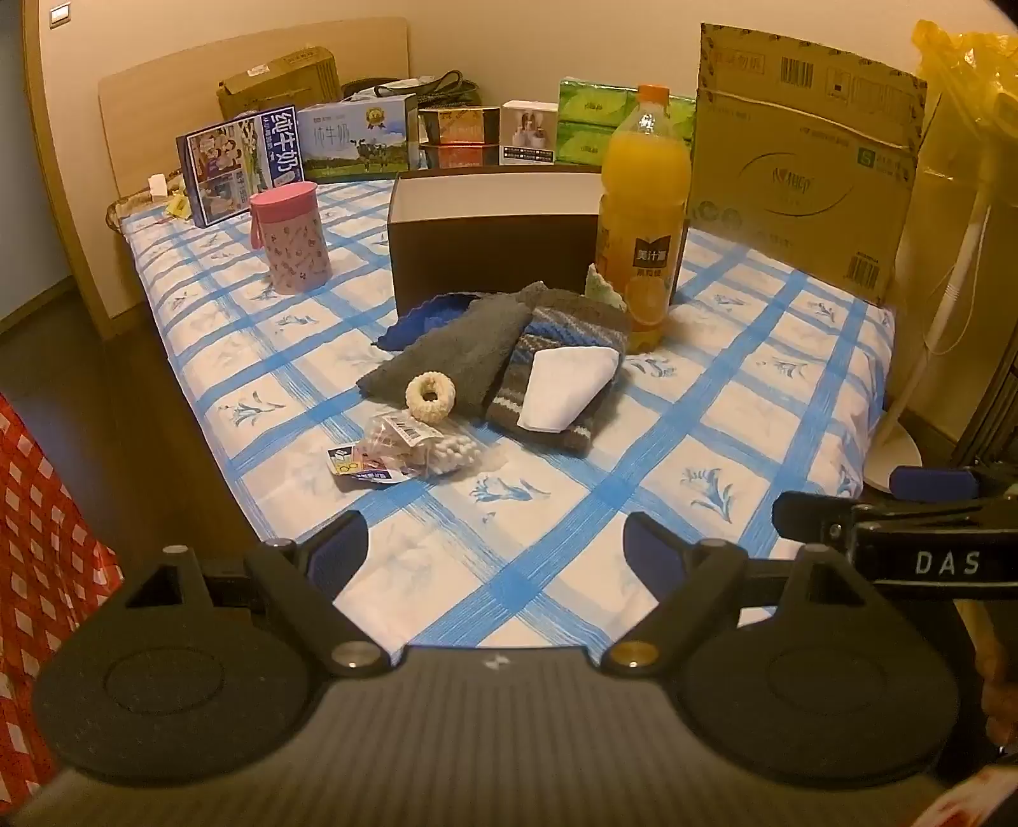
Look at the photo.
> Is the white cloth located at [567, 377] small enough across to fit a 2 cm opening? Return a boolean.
false
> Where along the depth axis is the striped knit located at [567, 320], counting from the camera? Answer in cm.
41.6 cm
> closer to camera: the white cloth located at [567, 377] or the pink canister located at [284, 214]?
the white cloth
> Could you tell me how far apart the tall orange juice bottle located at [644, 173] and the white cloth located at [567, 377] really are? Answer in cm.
20.4 cm
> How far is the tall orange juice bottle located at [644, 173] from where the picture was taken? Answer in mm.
381 mm
